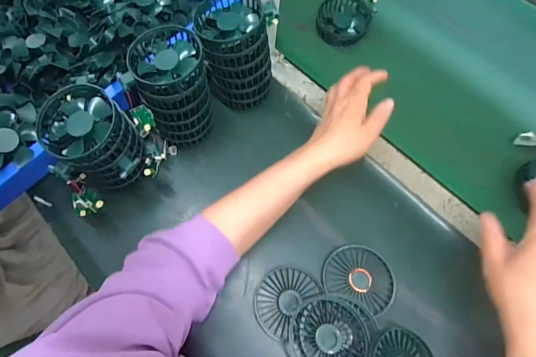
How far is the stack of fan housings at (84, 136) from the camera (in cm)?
45.5
